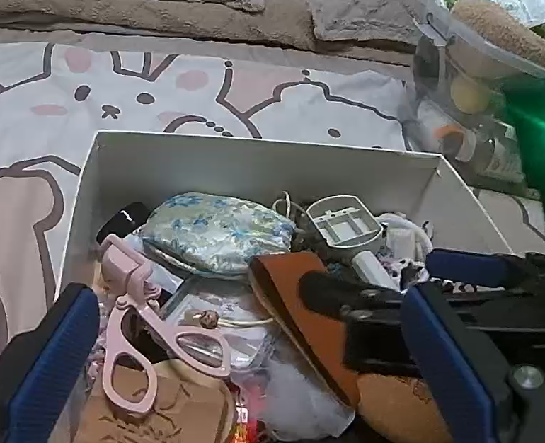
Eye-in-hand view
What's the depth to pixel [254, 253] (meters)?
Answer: 0.285 meters
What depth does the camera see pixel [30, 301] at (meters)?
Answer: 0.304 meters
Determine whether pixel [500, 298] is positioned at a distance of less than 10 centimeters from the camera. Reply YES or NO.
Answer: NO
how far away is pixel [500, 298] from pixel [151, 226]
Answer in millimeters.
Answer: 227 millimeters
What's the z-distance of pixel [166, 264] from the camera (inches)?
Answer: 11.4 inches
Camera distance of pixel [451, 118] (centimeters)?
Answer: 56.0 centimeters
